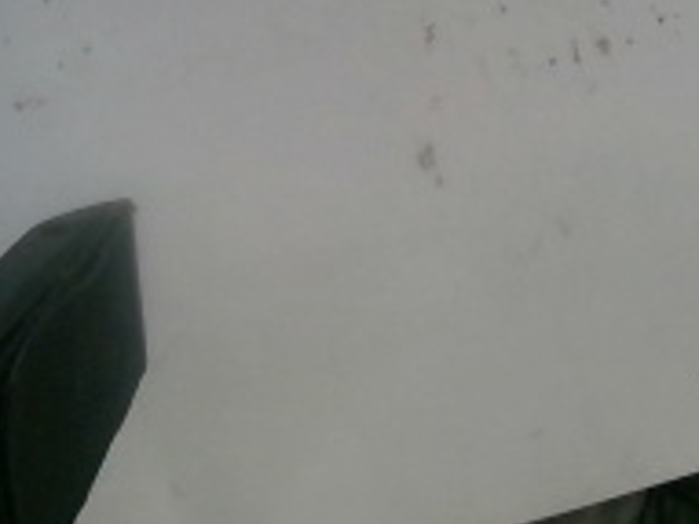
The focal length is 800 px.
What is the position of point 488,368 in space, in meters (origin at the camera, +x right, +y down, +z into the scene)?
(0.055, 0.041, 0.317)

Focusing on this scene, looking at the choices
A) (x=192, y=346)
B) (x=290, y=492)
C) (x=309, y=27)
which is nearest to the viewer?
(x=309, y=27)

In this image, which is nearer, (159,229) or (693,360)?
(159,229)

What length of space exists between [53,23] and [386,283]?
0.150 m

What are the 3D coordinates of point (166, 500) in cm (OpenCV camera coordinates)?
(-7.3, 9.4, 32.5)

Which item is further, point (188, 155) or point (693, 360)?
point (693, 360)

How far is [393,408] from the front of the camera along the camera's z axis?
0.320 meters

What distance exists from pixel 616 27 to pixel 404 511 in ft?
0.679

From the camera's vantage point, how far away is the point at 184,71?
27.3 cm

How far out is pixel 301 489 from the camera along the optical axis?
0.328 m

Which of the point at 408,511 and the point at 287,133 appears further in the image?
the point at 408,511

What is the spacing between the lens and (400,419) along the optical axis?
322 millimetres

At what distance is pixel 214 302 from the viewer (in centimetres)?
30.0

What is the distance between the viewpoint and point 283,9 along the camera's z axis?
269mm

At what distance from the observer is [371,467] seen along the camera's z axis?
0.328m

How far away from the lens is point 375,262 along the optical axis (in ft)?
0.984

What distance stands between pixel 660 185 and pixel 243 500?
0.672 feet

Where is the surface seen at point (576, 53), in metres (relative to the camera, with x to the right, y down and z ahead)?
(0.081, -0.075, 0.280)

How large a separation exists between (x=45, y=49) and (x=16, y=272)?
8.31 inches

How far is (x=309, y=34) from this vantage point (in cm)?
27.2

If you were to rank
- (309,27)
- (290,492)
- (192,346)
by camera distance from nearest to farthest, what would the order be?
(309,27) < (192,346) < (290,492)

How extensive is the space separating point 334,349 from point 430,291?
0.043 metres

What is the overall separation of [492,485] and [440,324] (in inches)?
2.96
